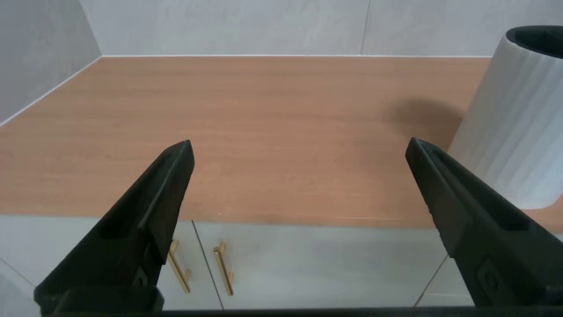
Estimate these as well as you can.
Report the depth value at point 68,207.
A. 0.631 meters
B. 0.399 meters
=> B
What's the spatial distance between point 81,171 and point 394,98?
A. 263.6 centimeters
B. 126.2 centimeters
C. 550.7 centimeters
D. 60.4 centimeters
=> D
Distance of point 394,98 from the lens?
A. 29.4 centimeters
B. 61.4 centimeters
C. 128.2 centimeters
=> B
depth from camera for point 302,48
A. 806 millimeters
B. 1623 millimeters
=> A
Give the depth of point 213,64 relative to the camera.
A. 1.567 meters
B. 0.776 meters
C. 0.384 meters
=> B
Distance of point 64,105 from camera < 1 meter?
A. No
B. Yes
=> B
